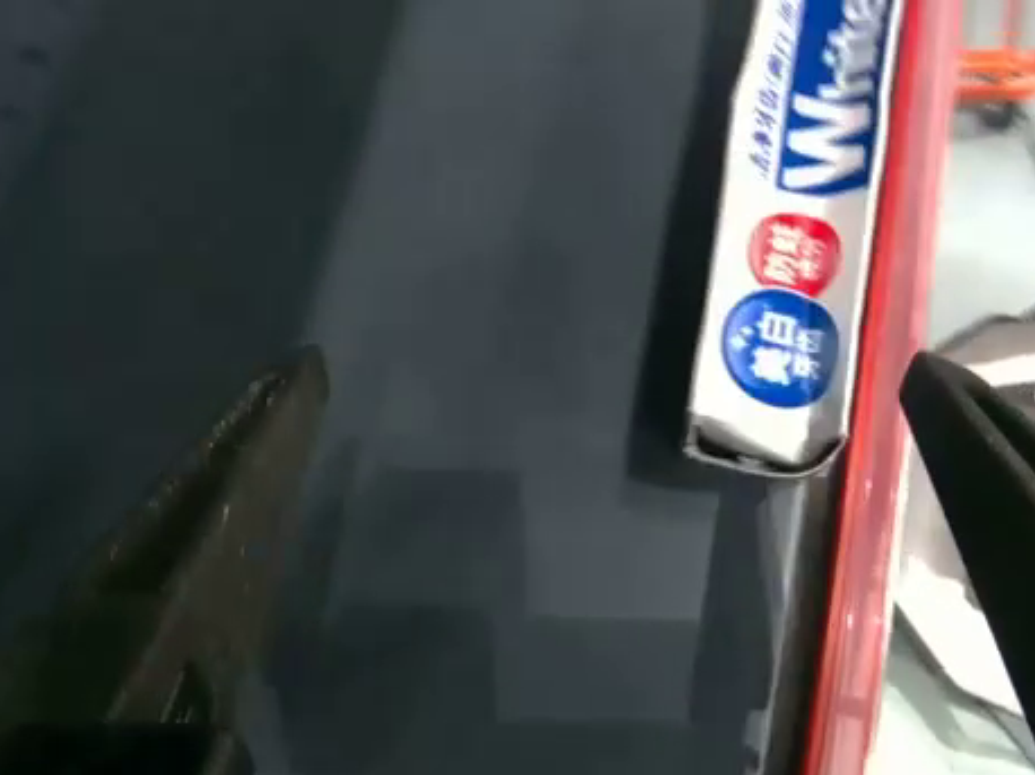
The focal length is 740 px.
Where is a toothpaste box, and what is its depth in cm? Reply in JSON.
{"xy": [769, 410], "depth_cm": 16.6}
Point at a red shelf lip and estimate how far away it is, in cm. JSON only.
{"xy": [925, 93], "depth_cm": 20.0}
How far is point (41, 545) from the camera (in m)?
0.179
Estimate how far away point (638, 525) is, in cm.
16.6
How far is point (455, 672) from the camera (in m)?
0.160
